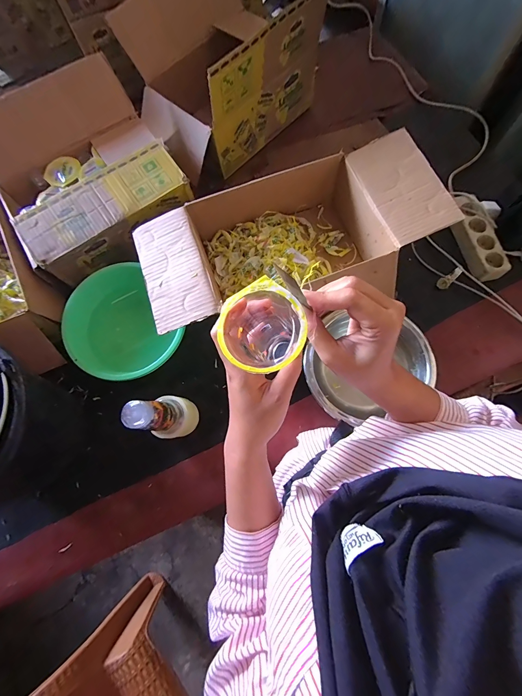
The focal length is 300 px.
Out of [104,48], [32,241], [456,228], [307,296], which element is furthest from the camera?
[104,48]

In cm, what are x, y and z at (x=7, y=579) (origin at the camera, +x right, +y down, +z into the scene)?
(-44.7, 40.7, 52.6)

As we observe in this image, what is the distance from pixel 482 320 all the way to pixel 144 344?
2.270 feet

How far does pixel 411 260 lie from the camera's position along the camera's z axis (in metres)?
0.663

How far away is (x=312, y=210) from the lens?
0.696 m

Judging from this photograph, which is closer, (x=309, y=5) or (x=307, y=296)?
(x=307, y=296)

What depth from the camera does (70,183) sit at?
62.3 cm

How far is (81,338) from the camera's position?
1.887ft

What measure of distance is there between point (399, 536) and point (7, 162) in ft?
2.892

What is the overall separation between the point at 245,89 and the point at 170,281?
43.1 cm

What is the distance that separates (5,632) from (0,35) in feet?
6.109

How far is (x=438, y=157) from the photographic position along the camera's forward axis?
820 millimetres

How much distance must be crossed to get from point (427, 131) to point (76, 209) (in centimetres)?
91.7

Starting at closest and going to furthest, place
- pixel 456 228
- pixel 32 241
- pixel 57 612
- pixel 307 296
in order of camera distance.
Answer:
1. pixel 307 296
2. pixel 32 241
3. pixel 456 228
4. pixel 57 612

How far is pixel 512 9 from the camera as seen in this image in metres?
0.708

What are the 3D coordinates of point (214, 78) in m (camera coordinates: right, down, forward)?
(-0.083, -0.482, 0.535)

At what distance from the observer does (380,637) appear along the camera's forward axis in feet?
0.485

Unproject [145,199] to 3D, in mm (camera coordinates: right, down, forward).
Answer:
(-230, -297, 595)

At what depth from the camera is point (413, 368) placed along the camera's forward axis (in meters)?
0.561

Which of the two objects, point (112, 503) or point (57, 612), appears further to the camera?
point (57, 612)

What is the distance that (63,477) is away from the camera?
558mm

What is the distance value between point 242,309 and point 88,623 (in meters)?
1.432

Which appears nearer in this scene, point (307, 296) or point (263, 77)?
point (307, 296)
